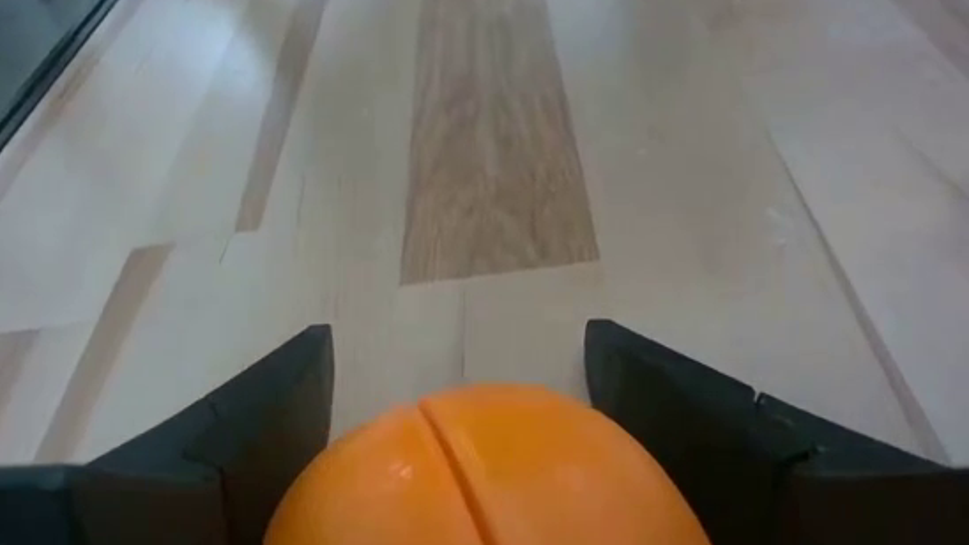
Operator: From fingertips to the toy orange at x=495, y=473, what's the distance? A rough figure will do.
Robot: 6 cm
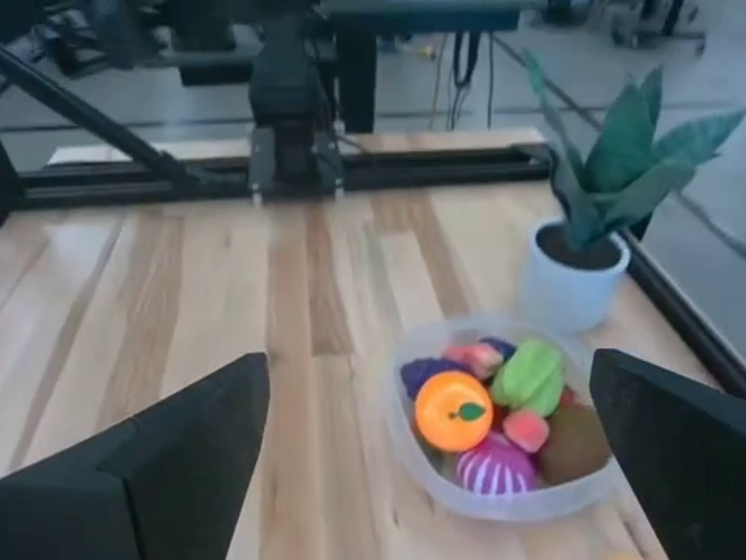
Operator: From fingertips to the fruit at x=495, y=469, what's the distance? A rough figure will do.
Robot: 25 cm
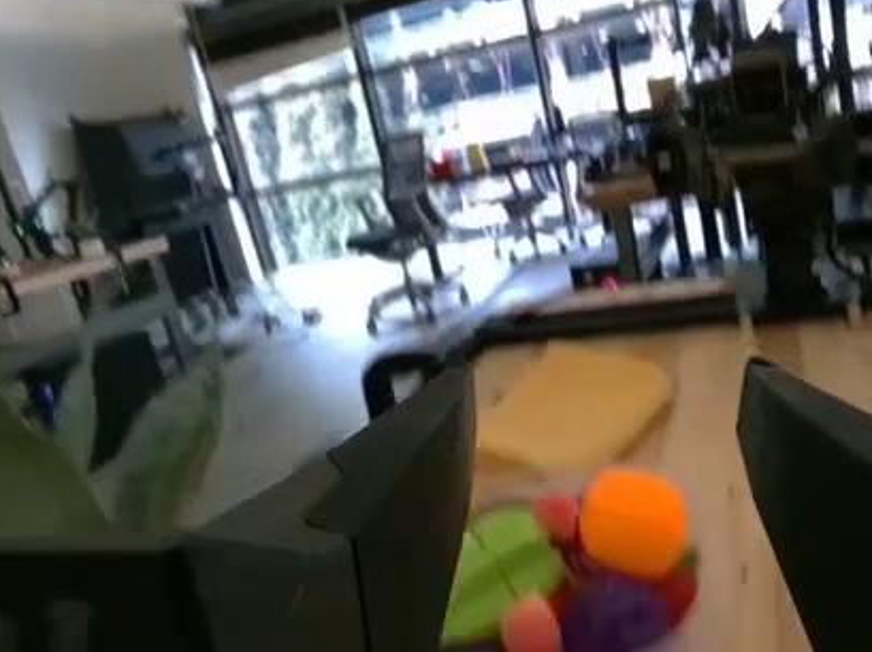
Operator: From fingertips to the green leaf at x=173, y=435, what's the distance? A rough figure will do.
Robot: 21 cm
